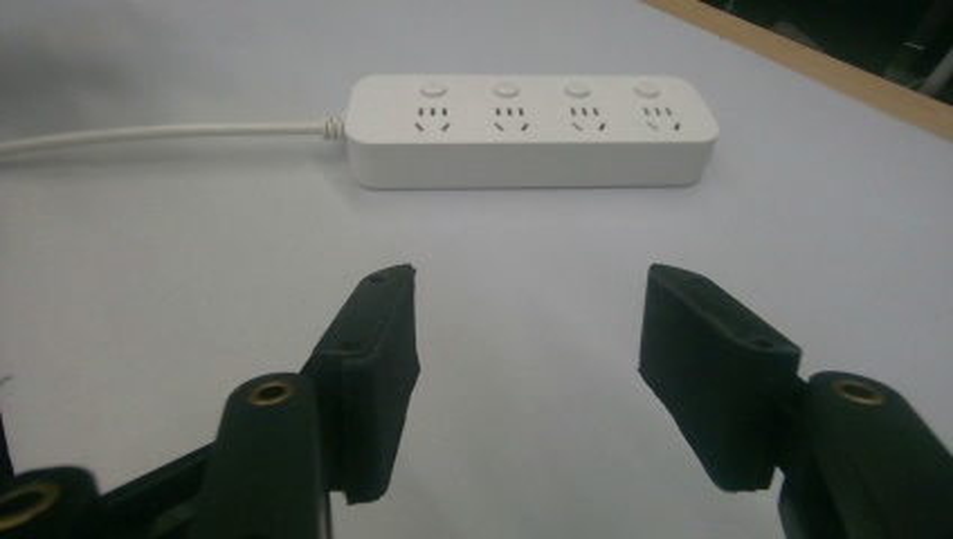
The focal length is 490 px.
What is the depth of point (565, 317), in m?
0.221
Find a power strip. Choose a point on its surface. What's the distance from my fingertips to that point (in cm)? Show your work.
Where the fingertips would meet: pixel (514, 297), depth ~ 11.2 cm
Power strip: pixel (448, 131), depth ~ 25.3 cm
Ahead = object depth - fingertip depth = 25.3 - 11.2 = 14.1 cm
Right of the fingertips ~ -2.3 cm
Down from the fingertips ~ -7.8 cm
Total distance = sqrt(ahead**2 + right**2 + down**2) = sqrt(14.1**2 + (-2.3)**2 + (-7.8)**2) = 16.3 cm
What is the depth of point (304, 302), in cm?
22.0
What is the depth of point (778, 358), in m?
0.069
